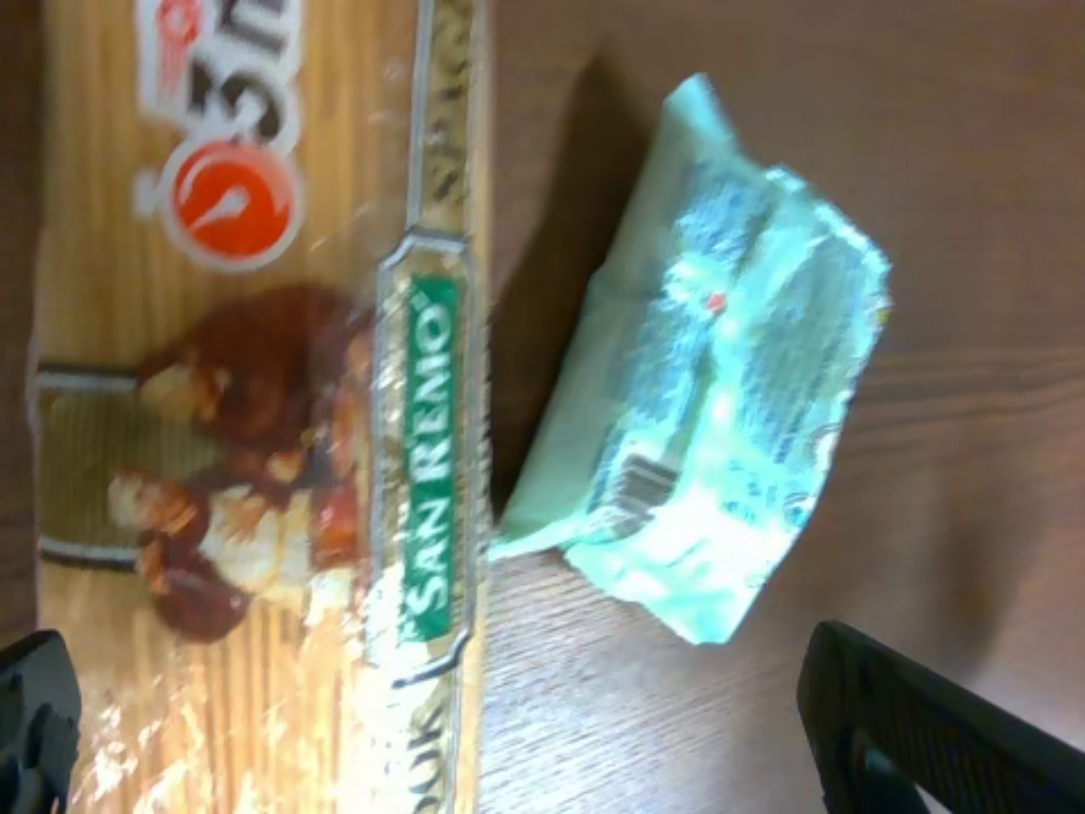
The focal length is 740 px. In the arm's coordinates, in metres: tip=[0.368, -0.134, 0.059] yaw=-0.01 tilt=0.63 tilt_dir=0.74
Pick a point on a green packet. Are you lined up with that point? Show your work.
Green packet: at (735, 313)
Going straight down, the gripper lands at: (335, 593)
Gap right in the picture ≈ 0.107 m
Gap up in the picture ≈ 0.054 m
Picture right, in the arm's axes = (cos(yaw), sin(yaw)) = (cos(-0.01), sin(-0.01)) = (1.000, -0.010)
Picture up, in the arm's axes = (-sin(yaw), cos(yaw)) = (0.010, 1.000)
Move = gap right × picture right + gap up × picture up = 0.107 × (1.000, -0.010) + 0.054 × (0.010, 1.000) = (0.108, 0.053) m
New position = tip + move = (0.368, -0.134) + (0.108, 0.053) = (0.476, -0.081) m
Length of the move = √(0.108² + 0.053²) = 0.120 m
Lined up (within 0.02 m)? 0.120 ≥ 0.02, so no
